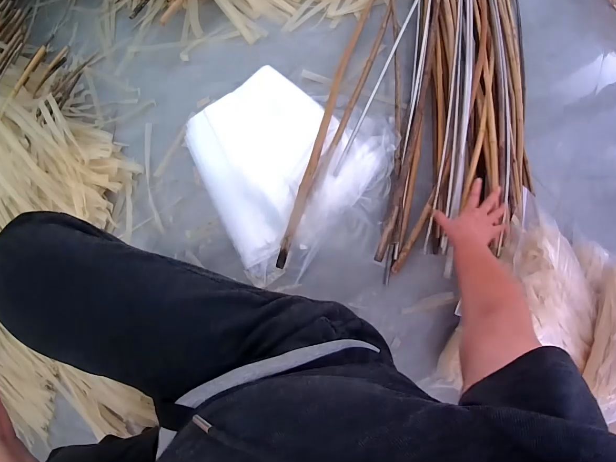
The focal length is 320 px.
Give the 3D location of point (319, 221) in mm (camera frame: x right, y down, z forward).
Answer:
(25, -21, 676)

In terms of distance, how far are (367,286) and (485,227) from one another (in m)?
0.291

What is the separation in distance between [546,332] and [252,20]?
988mm

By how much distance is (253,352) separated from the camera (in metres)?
0.324

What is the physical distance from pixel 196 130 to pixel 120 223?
0.295 meters

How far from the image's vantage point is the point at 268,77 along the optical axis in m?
0.943

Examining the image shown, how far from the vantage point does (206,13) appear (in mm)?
724

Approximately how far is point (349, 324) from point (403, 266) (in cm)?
36.0

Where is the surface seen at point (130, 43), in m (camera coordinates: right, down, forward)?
(-0.529, -0.535, 0.716)

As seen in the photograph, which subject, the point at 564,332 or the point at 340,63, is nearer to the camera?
the point at 564,332

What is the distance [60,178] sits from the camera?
61.2 centimetres

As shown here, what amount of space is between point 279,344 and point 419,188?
544 mm

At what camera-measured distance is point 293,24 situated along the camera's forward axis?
720 millimetres

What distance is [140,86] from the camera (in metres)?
0.714

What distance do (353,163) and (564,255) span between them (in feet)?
1.583

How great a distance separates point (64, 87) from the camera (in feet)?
1.939

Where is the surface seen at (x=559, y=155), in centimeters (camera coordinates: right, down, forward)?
(74.3, -22.3, 72.7)

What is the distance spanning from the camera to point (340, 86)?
72.6cm

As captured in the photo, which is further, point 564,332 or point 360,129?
point 360,129

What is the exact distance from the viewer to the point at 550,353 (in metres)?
0.147
